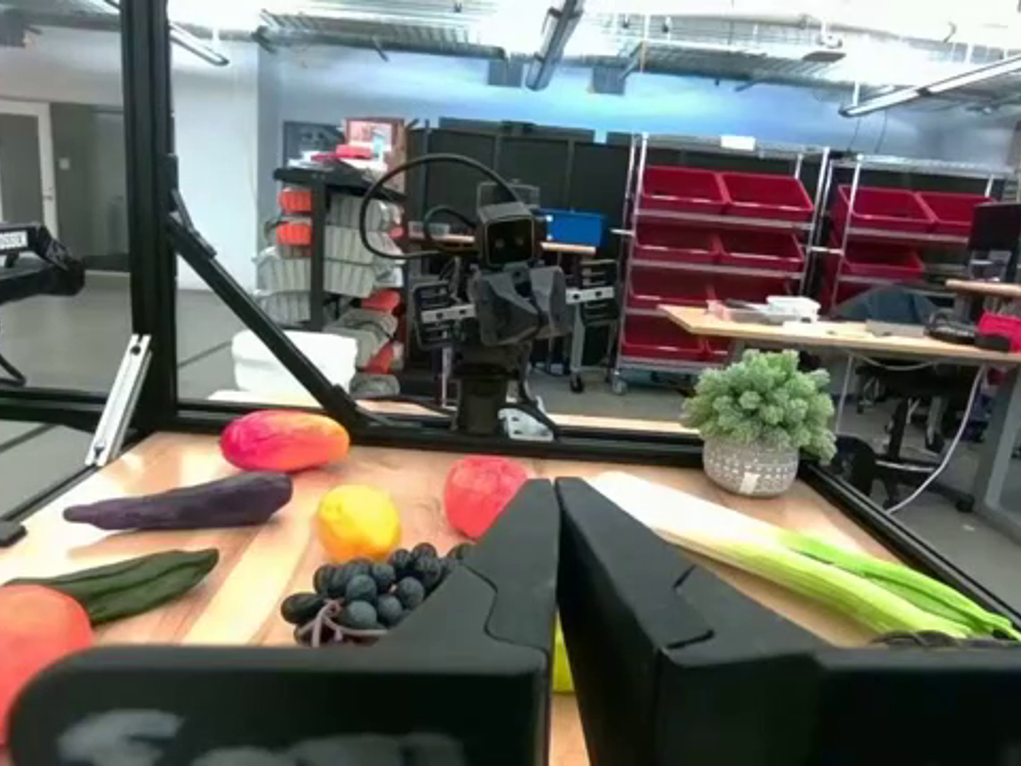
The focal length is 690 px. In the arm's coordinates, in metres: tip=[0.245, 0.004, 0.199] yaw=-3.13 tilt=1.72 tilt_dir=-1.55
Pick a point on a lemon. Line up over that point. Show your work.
Lemon: at (356, 518)
Where the gripper would land: below the picture
Gap right in the picture: about -0.088 m
Gap up in the picture: about 0.349 m
Picture right, in the arm's axes = (cos(yaw), sin(yaw)) = (cos(-3.13), sin(-3.13)) = (-1.000, -0.012)
Picture up, in the arm's axes = (-sin(yaw), cos(yaw)) = (0.012, -1.000)
Move = gap right * picture right + gap up * picture up = -0.088 * (-1.000, -0.012) + 0.349 * (0.012, -1.000) = (0.092, -0.348) m
Target = tip + move = (0.245, 0.004) + (0.092, -0.348) = (0.337, -0.344) m
Length of the move = sqrt(0.092^2 + (-0.348)^2) = 0.360 m
Lined up to begin with (within 0.02 m)? 0.360 >= 0.02, so no
